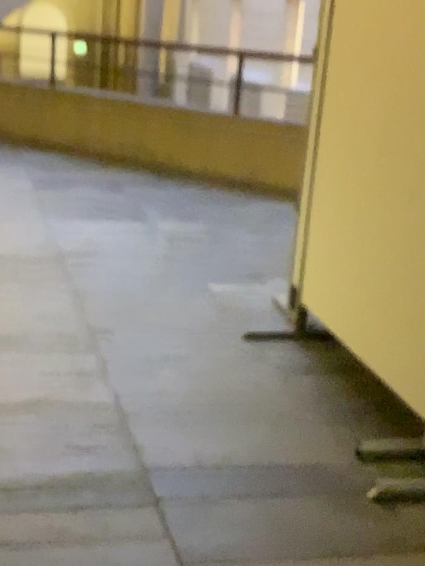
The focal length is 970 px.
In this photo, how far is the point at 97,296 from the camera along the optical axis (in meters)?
3.93

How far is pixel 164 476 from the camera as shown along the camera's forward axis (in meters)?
2.50

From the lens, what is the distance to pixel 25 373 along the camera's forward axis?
10.1 ft

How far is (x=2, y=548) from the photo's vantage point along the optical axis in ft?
6.88

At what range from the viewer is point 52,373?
310cm

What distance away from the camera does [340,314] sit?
10.8ft

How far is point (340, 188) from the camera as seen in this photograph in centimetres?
328

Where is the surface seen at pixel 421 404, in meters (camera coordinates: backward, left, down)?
(-2.68, -0.57, 0.33)

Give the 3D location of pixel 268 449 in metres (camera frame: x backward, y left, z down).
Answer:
(-2.71, -0.15, 0.46)

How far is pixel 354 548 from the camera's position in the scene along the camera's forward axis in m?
2.24

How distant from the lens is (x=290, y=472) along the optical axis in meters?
2.58
